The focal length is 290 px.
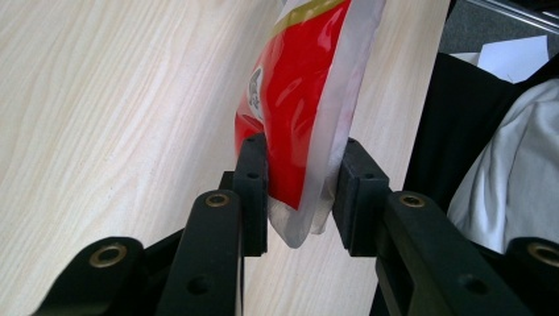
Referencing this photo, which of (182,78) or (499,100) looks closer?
(182,78)

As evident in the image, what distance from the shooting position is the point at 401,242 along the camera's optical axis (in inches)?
2.63

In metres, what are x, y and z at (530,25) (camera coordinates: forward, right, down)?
(1.115, 0.984, -0.520)

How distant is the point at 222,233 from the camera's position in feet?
0.211

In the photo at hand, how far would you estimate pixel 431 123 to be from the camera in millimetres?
376

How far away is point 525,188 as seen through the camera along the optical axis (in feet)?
0.937

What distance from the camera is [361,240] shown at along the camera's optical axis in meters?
0.088

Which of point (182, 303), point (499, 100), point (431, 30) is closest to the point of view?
point (182, 303)

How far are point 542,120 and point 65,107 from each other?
0.486 m

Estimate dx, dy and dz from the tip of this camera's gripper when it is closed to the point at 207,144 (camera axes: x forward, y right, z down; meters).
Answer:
(0.160, -0.078, -0.015)

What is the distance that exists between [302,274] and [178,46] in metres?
0.253

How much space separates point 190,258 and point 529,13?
1.576 m

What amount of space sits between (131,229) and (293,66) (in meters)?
0.228

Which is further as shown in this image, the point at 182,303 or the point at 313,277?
the point at 313,277

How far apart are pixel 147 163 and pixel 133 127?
0.039 m

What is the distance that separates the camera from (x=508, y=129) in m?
0.331

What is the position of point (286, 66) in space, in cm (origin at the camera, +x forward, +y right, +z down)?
(8.9, 0.2, -2.8)

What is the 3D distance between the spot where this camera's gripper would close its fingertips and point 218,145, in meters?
0.175

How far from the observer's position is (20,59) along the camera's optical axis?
0.277 m

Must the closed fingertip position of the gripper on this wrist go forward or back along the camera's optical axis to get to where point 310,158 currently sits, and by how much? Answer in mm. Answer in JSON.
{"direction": "back", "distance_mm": 22}

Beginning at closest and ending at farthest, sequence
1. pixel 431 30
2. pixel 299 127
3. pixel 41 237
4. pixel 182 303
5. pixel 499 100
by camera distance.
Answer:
1. pixel 182 303
2. pixel 299 127
3. pixel 41 237
4. pixel 431 30
5. pixel 499 100

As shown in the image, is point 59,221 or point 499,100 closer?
point 59,221

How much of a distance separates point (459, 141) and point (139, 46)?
15.46 inches

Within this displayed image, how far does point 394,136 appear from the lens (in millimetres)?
287

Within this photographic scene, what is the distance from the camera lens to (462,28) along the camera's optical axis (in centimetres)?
108.8

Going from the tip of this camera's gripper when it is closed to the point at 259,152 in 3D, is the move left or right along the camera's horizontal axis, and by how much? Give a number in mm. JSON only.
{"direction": "left", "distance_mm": 17}

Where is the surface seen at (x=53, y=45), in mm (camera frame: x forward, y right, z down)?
(283, -225, -113)
